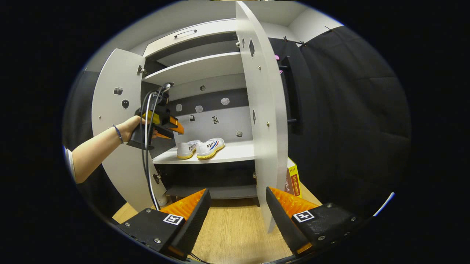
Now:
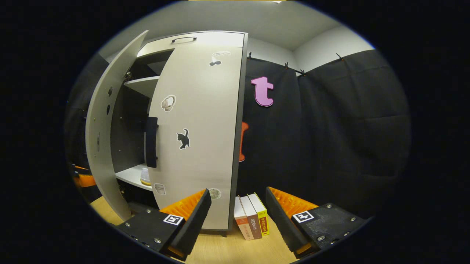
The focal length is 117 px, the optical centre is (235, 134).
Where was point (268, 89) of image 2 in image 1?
[277, 60]
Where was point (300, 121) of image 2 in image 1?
[313, 86]
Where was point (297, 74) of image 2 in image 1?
[298, 45]
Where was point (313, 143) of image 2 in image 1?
[330, 106]
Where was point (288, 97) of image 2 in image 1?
[295, 65]
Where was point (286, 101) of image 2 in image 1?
[295, 68]
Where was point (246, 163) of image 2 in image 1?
hidden
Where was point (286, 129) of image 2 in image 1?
[302, 95]
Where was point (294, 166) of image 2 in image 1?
[317, 131]
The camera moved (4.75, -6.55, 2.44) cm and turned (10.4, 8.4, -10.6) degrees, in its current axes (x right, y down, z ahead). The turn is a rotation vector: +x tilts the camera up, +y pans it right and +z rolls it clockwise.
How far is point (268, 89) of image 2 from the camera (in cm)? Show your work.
Same point in image 1: (277, 60)
Lens distortion: too large to triangulate
Depth: about 89.2 cm
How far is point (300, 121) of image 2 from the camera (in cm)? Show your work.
Same point in image 1: (313, 86)
Lens distortion: too large to triangulate
Depth: about 87.7 cm
